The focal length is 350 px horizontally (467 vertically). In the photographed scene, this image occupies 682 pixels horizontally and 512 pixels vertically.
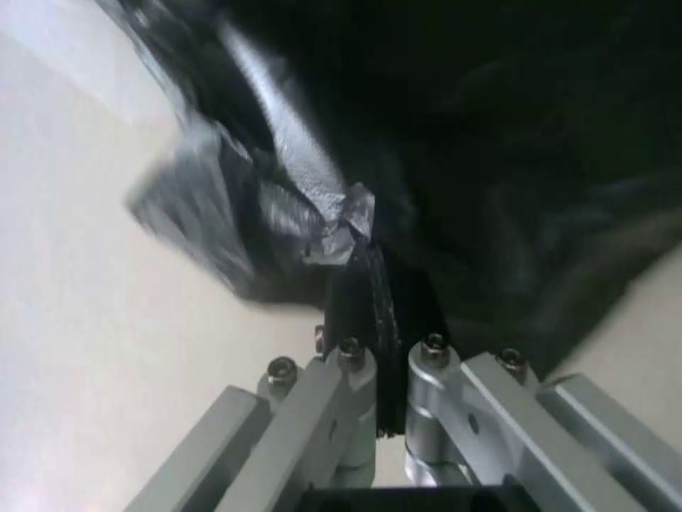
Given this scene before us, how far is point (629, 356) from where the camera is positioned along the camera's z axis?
332 millimetres

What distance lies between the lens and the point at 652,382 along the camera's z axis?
350mm

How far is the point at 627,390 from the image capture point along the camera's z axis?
1.163ft

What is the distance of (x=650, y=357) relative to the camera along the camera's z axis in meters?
0.332

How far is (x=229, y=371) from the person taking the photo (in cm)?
37.8
